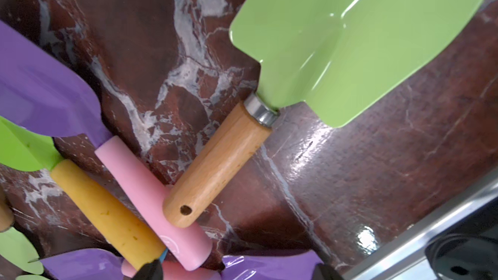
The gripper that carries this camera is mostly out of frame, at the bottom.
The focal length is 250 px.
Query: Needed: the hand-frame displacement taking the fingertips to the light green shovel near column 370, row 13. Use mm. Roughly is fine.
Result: 53 mm right; 82 mm up; 47 mm forward.
